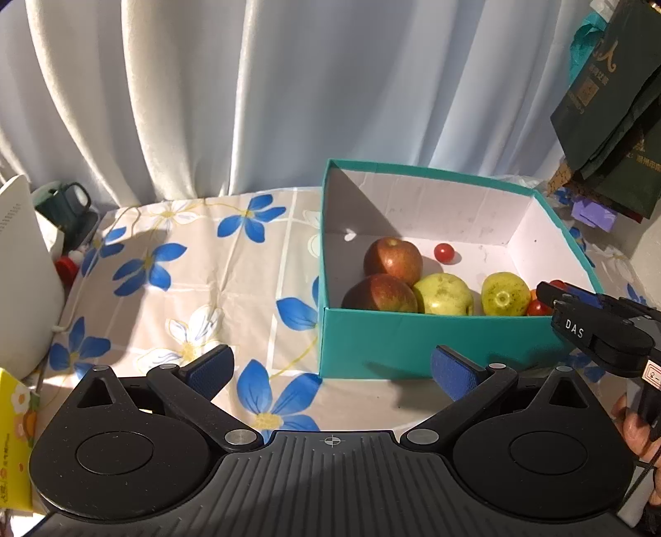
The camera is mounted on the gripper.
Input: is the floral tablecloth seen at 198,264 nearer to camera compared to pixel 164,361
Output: No.
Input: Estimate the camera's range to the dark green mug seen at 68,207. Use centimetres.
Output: 35.0cm.
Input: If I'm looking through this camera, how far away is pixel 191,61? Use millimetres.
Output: 281mm.
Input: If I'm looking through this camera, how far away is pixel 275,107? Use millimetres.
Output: 363mm.
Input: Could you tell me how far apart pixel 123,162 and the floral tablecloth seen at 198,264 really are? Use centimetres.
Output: 22.5cm.
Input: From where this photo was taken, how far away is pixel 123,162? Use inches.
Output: 14.7in.
